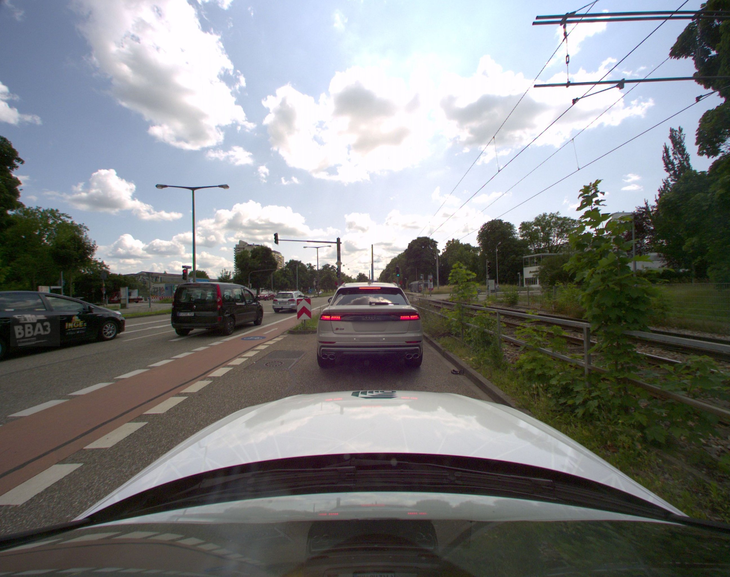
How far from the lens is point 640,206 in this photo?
22379 millimetres

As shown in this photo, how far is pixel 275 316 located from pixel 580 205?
15260 mm

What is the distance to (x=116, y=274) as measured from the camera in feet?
185

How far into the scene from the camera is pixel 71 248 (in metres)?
23.0

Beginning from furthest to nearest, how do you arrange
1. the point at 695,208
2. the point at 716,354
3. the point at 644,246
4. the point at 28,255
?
the point at 28,255, the point at 644,246, the point at 695,208, the point at 716,354

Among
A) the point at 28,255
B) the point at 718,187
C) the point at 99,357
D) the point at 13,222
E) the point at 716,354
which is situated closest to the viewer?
the point at 716,354

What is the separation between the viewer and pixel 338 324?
183 inches

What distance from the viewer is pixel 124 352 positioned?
22.7 feet

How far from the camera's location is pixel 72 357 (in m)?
6.36

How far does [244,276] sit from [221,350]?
55.9 metres

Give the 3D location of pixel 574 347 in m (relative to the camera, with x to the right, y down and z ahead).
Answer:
(4.93, 1.44, 6.57)

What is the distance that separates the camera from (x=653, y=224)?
18.9 metres

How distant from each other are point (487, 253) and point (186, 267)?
68.7m

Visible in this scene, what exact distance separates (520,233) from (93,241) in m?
78.7

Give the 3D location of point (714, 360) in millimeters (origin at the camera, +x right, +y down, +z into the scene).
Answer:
(6616, 1399, 5245)

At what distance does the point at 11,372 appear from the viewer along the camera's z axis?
5.24m

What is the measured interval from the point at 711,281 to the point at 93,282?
79903mm

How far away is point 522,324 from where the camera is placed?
4471 millimetres

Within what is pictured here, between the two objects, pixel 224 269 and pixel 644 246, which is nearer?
pixel 644 246

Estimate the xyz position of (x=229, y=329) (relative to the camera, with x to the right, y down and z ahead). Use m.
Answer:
(-4.74, 1.43, 9.22)

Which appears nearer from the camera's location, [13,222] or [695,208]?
[695,208]

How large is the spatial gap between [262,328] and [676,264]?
32280 mm

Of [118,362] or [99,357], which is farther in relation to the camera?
[99,357]
